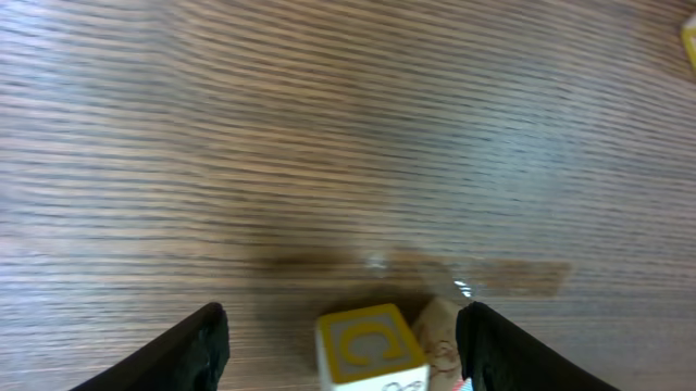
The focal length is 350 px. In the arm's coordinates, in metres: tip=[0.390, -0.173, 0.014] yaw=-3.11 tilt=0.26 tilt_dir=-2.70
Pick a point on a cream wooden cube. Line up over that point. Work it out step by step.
Cream wooden cube: at (371, 358)
Spot straight below the gripper: (328, 270)
Error right in the image ≈ 0.008 m
Error up in the image ≈ -0.019 m
Image right, in the arm's axes = (cos(yaw), sin(yaw)) = (cos(-3.11), sin(-3.11)) = (-1.000, -0.032)
Image up, in the arm's axes = (-sin(yaw), cos(yaw)) = (0.032, -1.000)
Move = error right × image right + error up × image up = 0.008 × (-1.000, -0.032) + (-0.019) × (0.032, -1.000) = (-0.009, 0.019) m
Goal = tip + move = (0.390, -0.173) + (-0.009, 0.019) = (0.381, -0.154) m
Length of the move = √((-0.009)² + 0.019²) = 0.021 m
Lined up already (within 0.02 m)? 0.021 ≥ 0.02, so no
